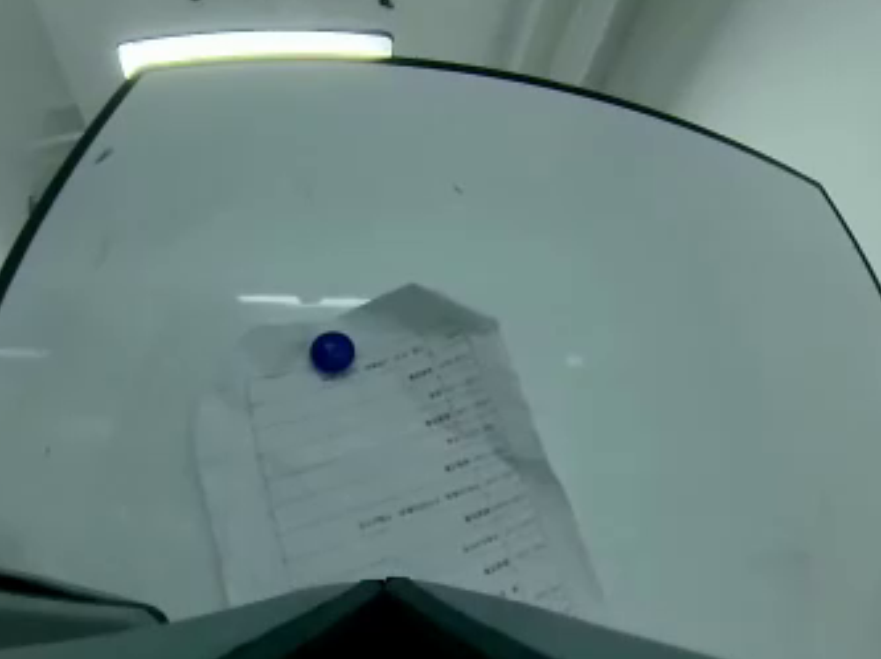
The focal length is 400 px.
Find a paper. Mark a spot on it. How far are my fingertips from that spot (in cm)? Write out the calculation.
Where the fingertips would meet: pixel (360, 572), depth: about 10.7 cm
Paper: pixel (408, 467), depth: about 24.1 cm
Forward = object depth - fingertip depth = 24.1 - 10.7 = 13.4 cm
Right of the fingertips: about 2.1 cm
Down from the fingertips: about -0.2 cm
Total distance = sqrt(forward^2 + right^2 + down^2) = sqrt(13.4^2 + 2.1^2 + (-0.2)^2) = 13.6 cm
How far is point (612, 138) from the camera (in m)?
0.420
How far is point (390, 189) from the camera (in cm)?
34.2
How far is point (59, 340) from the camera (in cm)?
26.1
